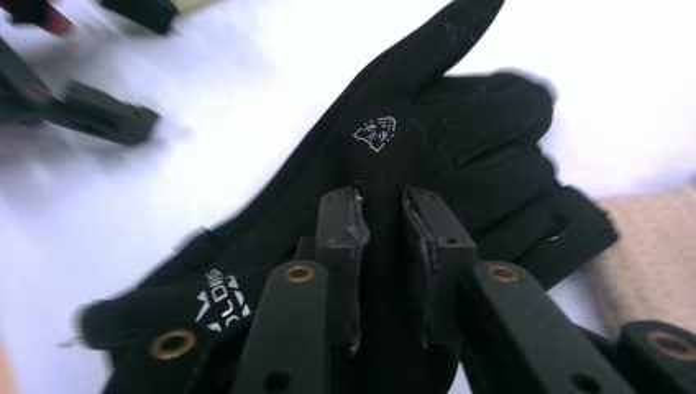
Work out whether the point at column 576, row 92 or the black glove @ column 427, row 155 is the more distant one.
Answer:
the point at column 576, row 92
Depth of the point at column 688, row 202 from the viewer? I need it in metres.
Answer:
roughly 0.135 metres
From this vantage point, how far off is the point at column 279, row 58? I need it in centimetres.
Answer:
roughly 22.3 centimetres
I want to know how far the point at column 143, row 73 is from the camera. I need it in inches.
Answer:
roughly 8.7 inches
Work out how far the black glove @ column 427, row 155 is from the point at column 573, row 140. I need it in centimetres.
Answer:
roughly 9.6 centimetres
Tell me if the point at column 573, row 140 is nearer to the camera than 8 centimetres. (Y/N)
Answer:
N
